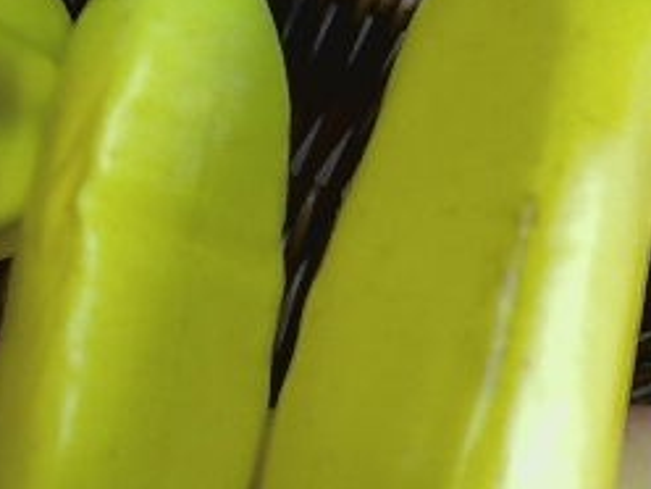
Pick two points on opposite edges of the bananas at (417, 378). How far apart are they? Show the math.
True size ≈ 4.1 cm
Opposite edges: (291, 366), (628, 400)
Size in the image = sqrt((628 - 291)^2 + (400 - 366)^2) = 339 px
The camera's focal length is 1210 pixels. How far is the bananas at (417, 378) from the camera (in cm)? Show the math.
Depth = focal length * true size / size in the image = 1210 * 4.1 / 339 = 14.6 cm
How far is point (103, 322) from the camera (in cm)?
14.5
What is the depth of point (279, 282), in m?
0.163
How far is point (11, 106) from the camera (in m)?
0.164
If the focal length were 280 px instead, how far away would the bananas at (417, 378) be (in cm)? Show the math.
Depth = focal length * true size / size in the image = 280 * 4.1 / 339 = 3.4 cm
